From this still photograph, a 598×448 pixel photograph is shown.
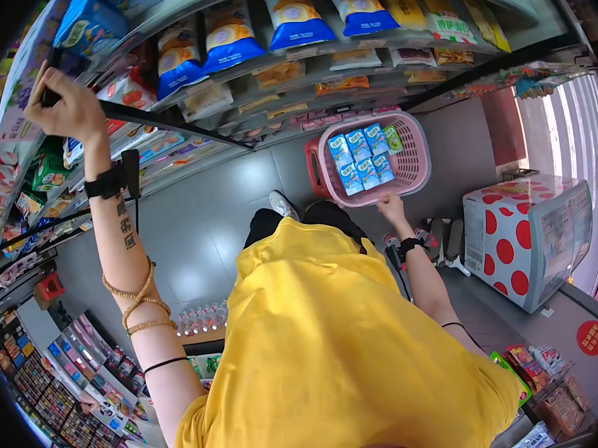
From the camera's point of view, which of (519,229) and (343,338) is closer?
(343,338)

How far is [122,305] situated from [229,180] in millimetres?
1361

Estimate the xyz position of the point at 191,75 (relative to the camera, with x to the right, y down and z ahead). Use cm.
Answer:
(-19.3, -25.8, 30.8)

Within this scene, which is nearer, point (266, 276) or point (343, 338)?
point (343, 338)

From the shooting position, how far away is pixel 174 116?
0.497 m

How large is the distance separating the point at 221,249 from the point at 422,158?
145.8 centimetres

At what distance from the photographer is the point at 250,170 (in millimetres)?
1510

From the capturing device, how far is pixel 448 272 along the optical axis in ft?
5.689

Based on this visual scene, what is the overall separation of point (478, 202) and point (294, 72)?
60.58 inches

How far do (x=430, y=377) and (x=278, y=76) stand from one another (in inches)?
24.50

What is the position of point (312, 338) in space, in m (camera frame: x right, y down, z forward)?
(0.015, 0.135, 0.247)

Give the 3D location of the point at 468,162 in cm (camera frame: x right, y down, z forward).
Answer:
(138.6, -50.1, 146.0)

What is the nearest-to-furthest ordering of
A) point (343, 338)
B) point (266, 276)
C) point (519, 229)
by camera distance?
point (343, 338), point (266, 276), point (519, 229)

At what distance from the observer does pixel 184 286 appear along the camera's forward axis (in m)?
1.734

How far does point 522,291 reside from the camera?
2.916ft

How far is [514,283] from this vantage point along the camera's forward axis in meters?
0.978

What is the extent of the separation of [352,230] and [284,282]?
27.0 cm

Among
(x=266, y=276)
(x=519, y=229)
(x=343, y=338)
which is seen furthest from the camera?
(x=519, y=229)

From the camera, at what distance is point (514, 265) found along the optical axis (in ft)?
3.185

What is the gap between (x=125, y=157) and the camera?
0.262 meters

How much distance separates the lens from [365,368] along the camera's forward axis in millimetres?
195

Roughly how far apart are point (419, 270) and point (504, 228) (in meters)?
1.148
